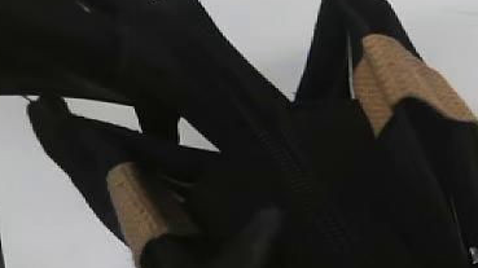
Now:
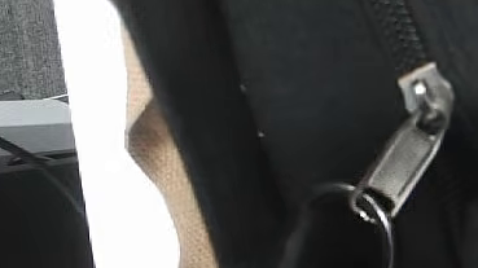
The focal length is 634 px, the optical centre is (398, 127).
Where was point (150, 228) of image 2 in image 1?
out of view
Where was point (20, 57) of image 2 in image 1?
out of view
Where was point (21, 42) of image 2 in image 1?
out of view
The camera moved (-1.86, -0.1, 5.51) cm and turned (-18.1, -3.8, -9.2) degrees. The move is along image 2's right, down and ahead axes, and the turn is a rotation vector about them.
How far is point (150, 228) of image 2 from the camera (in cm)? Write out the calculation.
In image 1: out of view, so can't triangulate
Estimated depth ≈ 30.7 cm
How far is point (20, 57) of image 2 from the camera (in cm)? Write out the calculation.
In image 1: out of view, so can't triangulate
Estimated depth ≈ 120.1 cm
